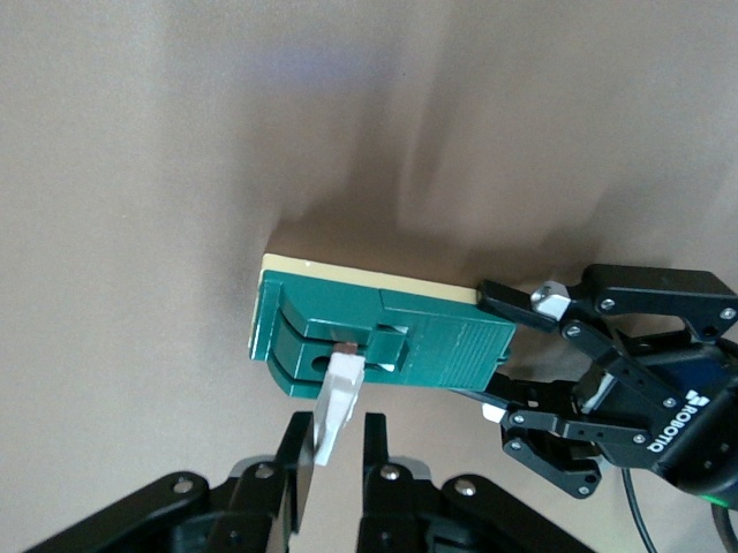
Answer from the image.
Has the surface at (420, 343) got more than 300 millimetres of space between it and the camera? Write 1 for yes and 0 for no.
0

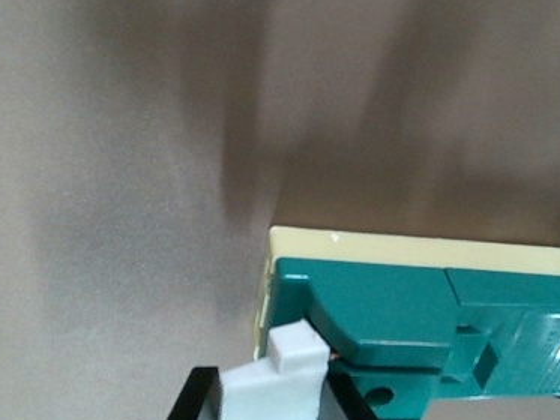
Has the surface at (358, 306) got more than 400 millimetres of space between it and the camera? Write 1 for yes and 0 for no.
0

